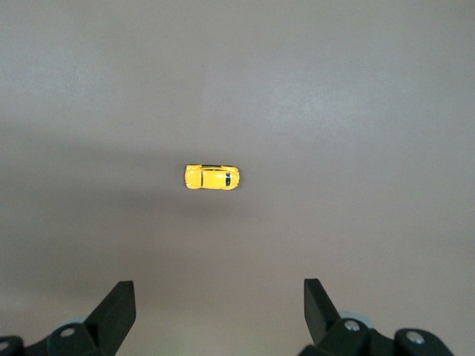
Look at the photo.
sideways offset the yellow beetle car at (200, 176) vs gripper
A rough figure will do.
It's 6 centimeters to the left.
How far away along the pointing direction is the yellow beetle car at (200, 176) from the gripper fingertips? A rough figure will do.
I'd say 38 centimeters.
